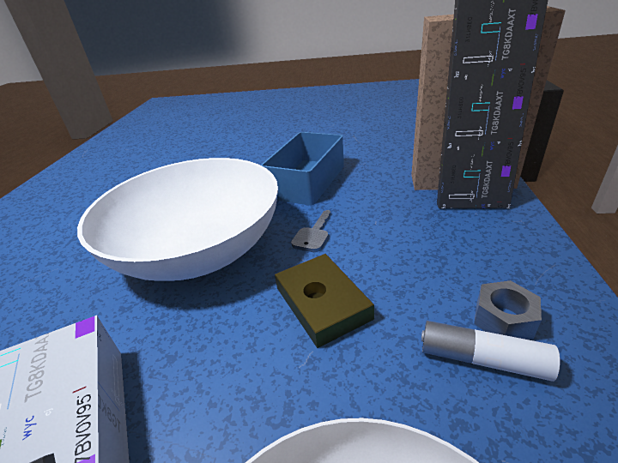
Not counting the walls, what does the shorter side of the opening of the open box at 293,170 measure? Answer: about 0.050m
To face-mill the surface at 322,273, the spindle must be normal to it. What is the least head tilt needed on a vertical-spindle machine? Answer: about 0 deg
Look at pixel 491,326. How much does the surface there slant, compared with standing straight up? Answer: about 0 deg
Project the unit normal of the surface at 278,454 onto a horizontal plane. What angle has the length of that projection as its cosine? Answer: about 8 deg
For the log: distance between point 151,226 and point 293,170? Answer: about 0.139m
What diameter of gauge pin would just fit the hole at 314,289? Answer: about 0.015m
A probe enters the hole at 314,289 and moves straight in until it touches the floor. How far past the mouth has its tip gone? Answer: about 0.010m
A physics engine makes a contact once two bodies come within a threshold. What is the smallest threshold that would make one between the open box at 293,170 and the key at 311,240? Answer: about 0.020m
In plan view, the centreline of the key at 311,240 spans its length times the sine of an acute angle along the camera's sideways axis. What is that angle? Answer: about 26 deg
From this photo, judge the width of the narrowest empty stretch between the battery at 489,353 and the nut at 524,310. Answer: about 0.005m
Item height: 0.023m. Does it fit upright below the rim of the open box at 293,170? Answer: yep
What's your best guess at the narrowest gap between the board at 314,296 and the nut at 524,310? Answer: about 0.061m
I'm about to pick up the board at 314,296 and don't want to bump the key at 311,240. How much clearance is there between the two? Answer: about 0.021m
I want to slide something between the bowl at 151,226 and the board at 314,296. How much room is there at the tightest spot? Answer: about 0.028m
